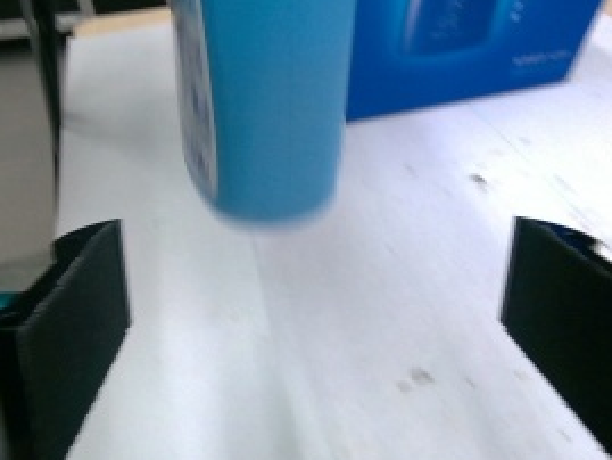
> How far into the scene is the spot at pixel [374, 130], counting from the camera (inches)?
Close to 14 in.
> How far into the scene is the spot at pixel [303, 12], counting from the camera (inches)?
Close to 4 in.
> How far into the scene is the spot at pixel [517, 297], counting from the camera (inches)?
Close to 4 in.
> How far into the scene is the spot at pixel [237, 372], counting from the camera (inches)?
Close to 9 in.
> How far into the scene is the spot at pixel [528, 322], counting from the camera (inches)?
Close to 4 in.
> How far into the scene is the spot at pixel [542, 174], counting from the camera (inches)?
Close to 13 in.
